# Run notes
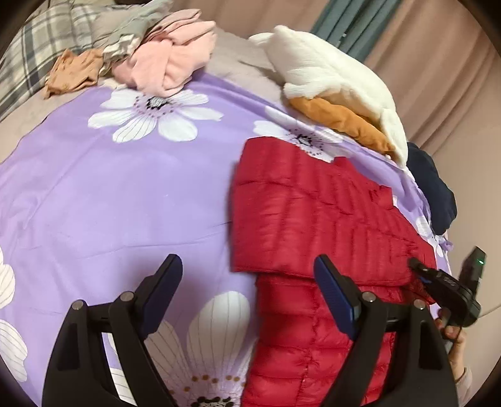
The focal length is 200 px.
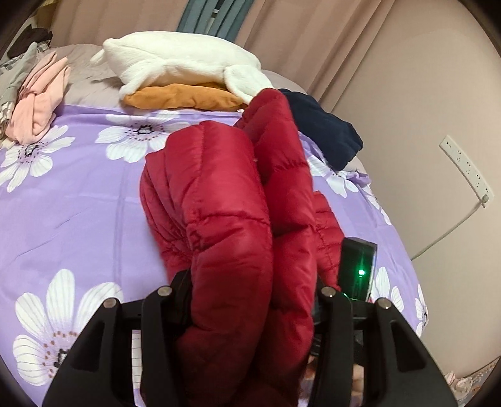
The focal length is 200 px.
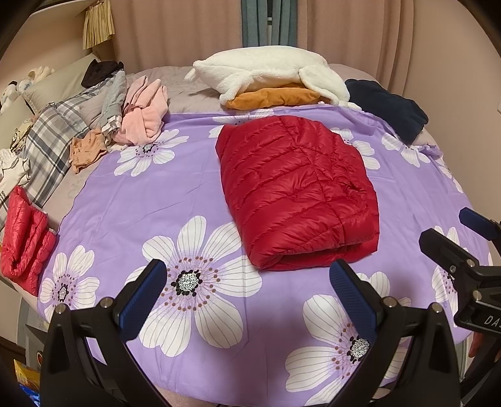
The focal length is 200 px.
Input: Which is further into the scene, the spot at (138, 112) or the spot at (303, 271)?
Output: the spot at (138, 112)
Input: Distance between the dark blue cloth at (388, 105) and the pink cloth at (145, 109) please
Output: about 83.8 centimeters
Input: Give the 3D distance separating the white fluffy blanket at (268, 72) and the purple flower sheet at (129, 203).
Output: about 54.0 centimeters
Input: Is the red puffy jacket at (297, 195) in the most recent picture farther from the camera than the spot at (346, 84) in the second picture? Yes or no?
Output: no
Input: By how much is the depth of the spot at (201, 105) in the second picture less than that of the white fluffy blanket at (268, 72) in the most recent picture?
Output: 7.8 centimeters
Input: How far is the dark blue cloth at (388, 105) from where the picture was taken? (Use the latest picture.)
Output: about 48.2 centimeters
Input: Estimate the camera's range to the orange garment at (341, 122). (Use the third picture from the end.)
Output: about 37.7 centimeters
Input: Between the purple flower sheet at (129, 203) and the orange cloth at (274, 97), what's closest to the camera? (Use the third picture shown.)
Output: the purple flower sheet
